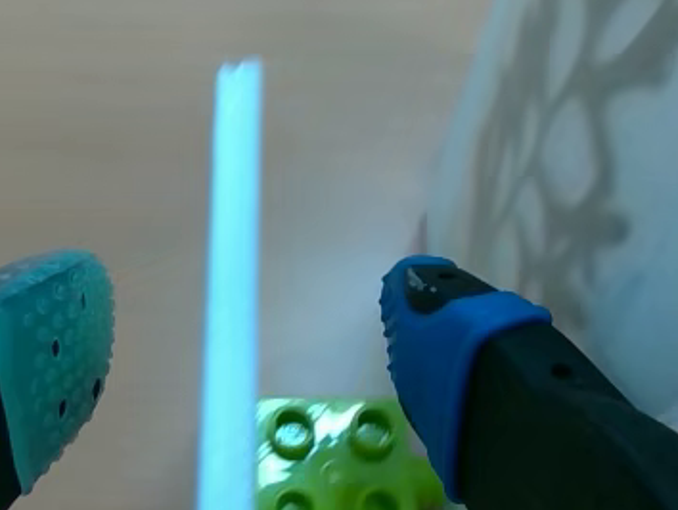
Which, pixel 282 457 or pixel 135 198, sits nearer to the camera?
pixel 282 457

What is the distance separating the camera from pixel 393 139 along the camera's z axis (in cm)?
23.5

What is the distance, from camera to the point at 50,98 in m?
0.229

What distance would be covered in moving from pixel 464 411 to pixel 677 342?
36 millimetres

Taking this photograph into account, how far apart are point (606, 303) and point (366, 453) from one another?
0.226ft

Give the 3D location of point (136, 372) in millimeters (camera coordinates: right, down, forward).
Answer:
(-51, 30, 187)

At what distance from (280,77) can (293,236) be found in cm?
6.1

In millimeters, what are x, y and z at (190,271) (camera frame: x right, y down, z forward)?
(-40, 4, 203)

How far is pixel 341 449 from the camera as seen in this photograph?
0.512ft

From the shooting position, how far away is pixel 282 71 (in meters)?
0.244

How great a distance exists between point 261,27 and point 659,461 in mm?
209

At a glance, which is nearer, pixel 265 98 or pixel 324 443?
pixel 324 443

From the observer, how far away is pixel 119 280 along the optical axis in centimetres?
19.9

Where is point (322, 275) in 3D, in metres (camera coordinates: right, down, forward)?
(-0.005, 0.006, 0.208)

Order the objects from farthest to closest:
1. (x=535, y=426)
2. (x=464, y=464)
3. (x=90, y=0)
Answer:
(x=90, y=0) → (x=464, y=464) → (x=535, y=426)

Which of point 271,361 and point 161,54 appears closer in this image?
point 271,361

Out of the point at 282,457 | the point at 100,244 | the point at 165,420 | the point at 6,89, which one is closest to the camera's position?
the point at 282,457

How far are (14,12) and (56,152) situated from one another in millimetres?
63

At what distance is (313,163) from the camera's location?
0.744ft

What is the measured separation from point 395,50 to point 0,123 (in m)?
0.129

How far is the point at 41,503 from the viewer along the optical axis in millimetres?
168

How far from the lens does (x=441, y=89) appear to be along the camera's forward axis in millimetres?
248

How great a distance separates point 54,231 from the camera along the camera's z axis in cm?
20.5
